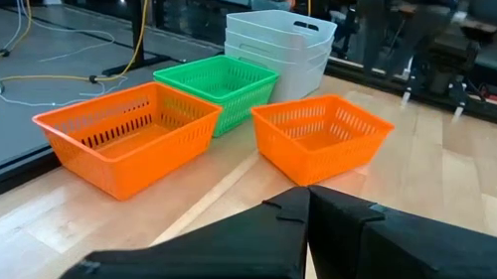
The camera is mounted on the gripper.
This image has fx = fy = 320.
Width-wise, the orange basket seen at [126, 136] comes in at 17.0 cm.
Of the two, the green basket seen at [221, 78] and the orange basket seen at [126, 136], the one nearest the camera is the orange basket.
